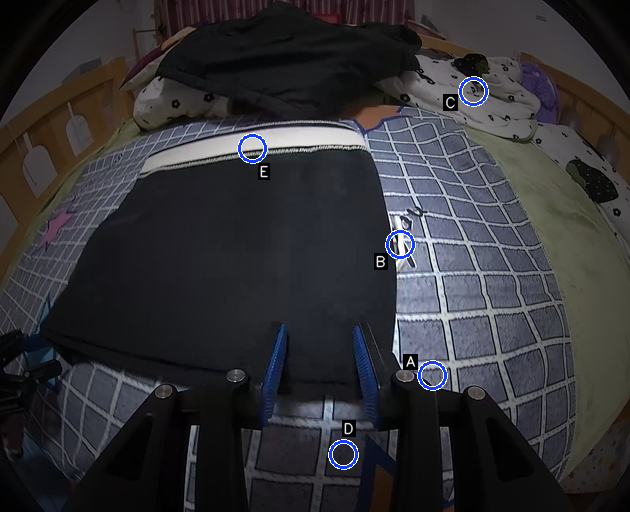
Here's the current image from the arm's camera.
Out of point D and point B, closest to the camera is point D.
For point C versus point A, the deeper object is point C.
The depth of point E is 23 cm.
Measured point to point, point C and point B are 83 cm apart.
